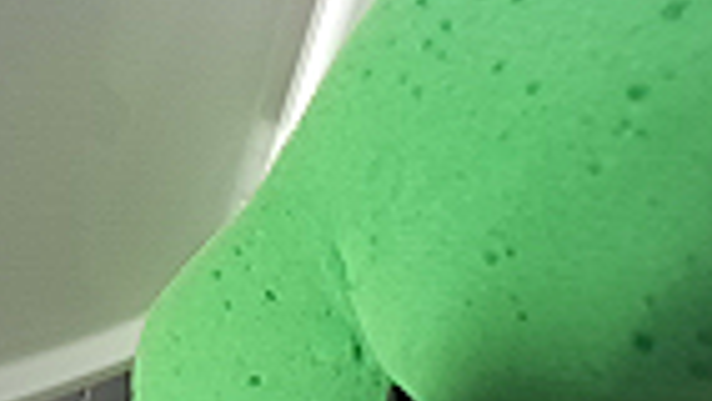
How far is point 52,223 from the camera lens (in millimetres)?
160

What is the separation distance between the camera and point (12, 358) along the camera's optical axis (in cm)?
16.7

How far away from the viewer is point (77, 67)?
14.6 centimetres

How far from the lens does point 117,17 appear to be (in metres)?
0.147

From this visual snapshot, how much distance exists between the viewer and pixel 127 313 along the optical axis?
191mm

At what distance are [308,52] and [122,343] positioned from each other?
0.148m

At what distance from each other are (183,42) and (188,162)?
1.86 inches

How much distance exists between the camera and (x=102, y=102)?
0.155m

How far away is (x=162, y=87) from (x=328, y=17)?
2.74 inches

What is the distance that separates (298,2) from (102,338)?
16.3 cm

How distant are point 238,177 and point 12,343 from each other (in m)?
0.107

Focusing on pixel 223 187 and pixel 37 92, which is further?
pixel 223 187

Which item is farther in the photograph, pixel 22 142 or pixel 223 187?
pixel 223 187

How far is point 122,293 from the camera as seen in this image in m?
0.187

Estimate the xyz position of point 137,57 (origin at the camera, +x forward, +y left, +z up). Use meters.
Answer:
(0.155, 0.078, 0.051)

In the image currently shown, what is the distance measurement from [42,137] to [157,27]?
0.179ft

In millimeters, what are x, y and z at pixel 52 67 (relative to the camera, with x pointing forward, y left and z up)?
(142, 99, 43)

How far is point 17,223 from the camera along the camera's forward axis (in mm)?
153

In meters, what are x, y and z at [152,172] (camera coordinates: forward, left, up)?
(0.175, 0.081, 0.011)

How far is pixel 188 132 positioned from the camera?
176 mm
